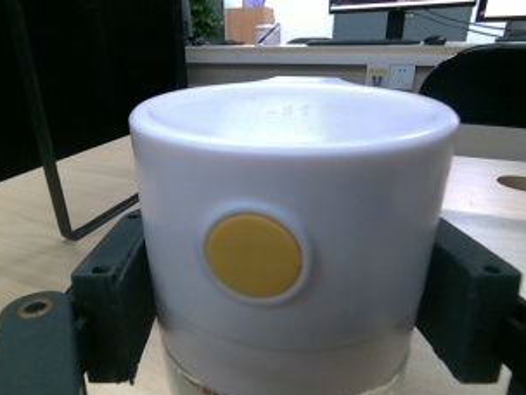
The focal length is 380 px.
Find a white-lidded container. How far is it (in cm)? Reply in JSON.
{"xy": [293, 167], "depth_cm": 5.2}
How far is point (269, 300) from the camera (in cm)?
6.1
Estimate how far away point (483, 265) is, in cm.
7.0
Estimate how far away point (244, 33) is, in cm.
429.6
